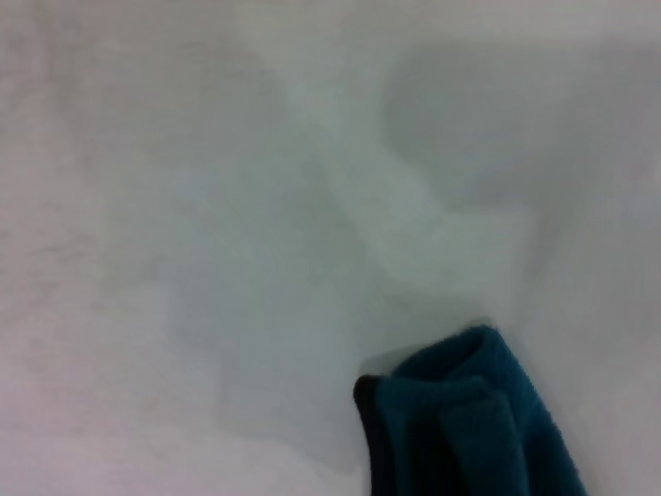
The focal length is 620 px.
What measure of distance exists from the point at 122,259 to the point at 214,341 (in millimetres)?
36

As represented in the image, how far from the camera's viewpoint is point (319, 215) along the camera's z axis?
193 millimetres

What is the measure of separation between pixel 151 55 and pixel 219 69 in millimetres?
19

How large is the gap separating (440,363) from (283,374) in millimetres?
50

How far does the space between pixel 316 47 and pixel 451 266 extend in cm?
8.1

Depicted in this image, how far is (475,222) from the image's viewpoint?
204mm

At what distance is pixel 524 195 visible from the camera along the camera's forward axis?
206mm

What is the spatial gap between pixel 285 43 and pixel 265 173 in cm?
3.9

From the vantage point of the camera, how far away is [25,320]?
18.1 cm

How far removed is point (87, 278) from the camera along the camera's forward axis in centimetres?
18.2

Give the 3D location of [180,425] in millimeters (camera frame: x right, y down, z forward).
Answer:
(-48, 53, 191)

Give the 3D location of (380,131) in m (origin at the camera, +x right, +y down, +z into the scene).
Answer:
(0.013, -0.037, 0.195)

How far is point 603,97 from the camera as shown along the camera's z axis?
8.26 inches

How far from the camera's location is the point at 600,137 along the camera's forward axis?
21.1 centimetres

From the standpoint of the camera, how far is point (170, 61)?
0.594ft

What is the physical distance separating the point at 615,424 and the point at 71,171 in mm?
197

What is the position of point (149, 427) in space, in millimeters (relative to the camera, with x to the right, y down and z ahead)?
(-57, 53, 189)

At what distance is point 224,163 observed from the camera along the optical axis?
0.19m
